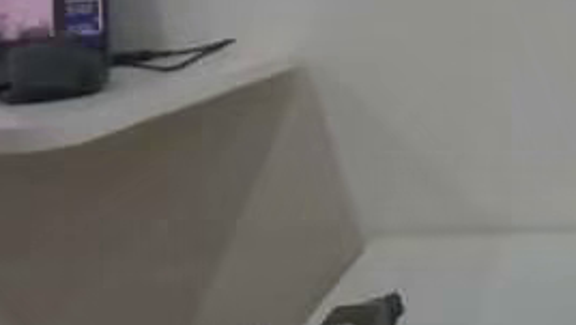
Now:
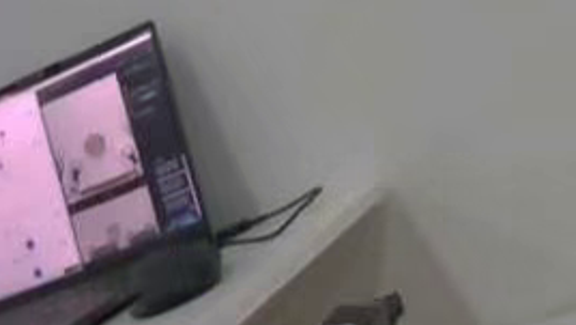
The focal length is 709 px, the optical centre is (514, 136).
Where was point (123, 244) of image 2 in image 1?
[10, 35]
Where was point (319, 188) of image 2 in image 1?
[232, 40]
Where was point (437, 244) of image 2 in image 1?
[335, 129]
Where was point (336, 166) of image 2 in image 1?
[255, 23]
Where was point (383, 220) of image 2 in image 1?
[288, 90]
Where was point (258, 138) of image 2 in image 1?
out of view
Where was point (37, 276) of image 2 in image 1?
out of view
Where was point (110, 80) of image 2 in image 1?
out of view
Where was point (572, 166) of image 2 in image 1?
[487, 92]
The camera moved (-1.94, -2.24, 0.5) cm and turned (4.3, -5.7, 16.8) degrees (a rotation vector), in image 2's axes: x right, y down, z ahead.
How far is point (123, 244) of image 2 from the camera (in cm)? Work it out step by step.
Match in image 1: (10, 35)
Lens distortion: too large to triangulate
Estimated depth ≈ 75.7 cm
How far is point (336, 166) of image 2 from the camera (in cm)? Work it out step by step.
Match in image 1: (255, 23)
Lens distortion: small
With the camera's turn undone = (255, 23) rotated by (-4.3, 5.7, -16.8) degrees = (320, 145)
Disparity in y = 145 - 166 = -21 px
Pixels from centre = 145 - 136 = 9 px
Depth = (focal length * move down - pixels from centre * move ahead) / disparity = (709 * (-2.24) - 9 * 0.5) / (-21) = (-1588.16 - 4.5) / (-21) = -1592.66 / (-21) = 75.8 cm
